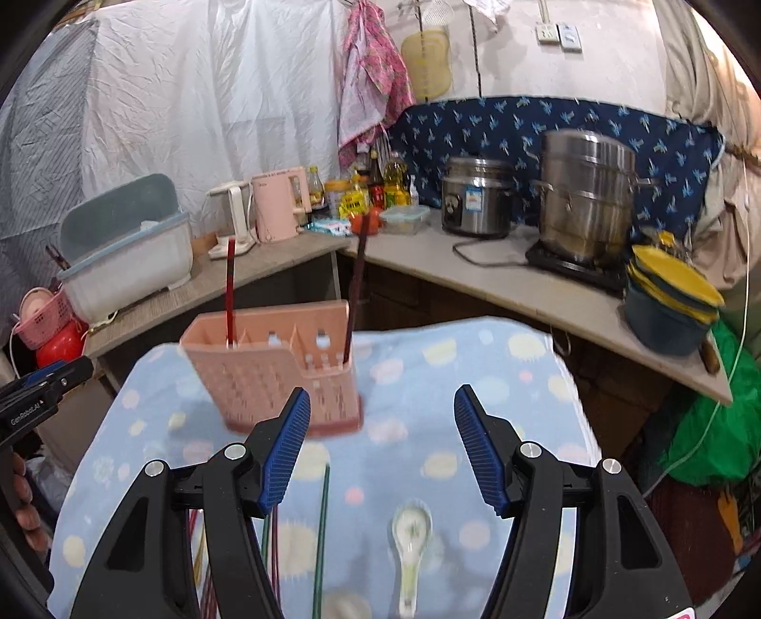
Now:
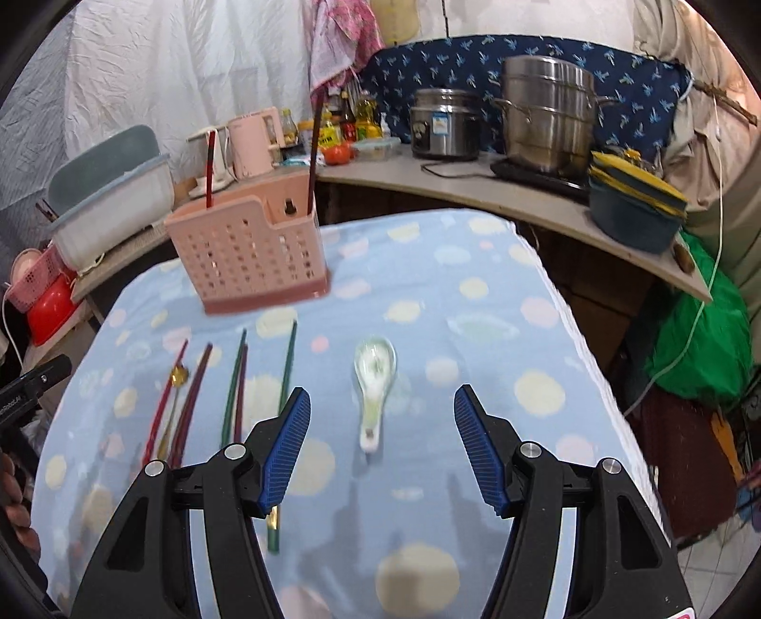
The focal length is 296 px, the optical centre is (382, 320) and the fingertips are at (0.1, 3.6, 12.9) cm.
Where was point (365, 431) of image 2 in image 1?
[404, 600]
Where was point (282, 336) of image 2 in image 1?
[315, 481]
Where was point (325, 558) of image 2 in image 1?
out of view
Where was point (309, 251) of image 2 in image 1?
[344, 394]
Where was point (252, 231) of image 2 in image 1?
[282, 375]
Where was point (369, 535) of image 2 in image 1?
out of view
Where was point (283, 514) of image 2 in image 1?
out of view
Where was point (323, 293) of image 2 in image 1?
[356, 429]
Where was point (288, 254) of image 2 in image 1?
[321, 397]
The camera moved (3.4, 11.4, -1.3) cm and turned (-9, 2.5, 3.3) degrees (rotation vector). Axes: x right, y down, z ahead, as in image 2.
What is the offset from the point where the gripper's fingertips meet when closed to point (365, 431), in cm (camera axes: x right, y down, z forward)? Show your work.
Match in image 1: (404, 600)
Lens distortion: too large to triangulate
Estimated depth: about 20.0 cm
Right of the camera: about -1.2 cm
Down from the camera: about 7.9 cm
From the fingertips = (right, down, depth) - fingertips = (-1.2, 7.9, 20.0) - (0.1, 3.6, 12.9) = (-1.3, 4.3, 7.1) cm
If I closed now, would that point be between the fingertips? no
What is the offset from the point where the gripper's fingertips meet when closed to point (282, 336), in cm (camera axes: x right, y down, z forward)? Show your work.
Match in image 1: (315, 481)
Lens distortion: too large to triangulate
Estimated depth: about 31.6 cm
Right of the camera: about -11.1 cm
Down from the camera: about 1.8 cm
From the fingertips = (right, down, depth) - fingertips = (-11.1, 1.8, 31.6) - (0.1, 3.6, 12.9) = (-11.2, -1.8, 18.7) cm
If I closed now, would that point be between the fingertips? no
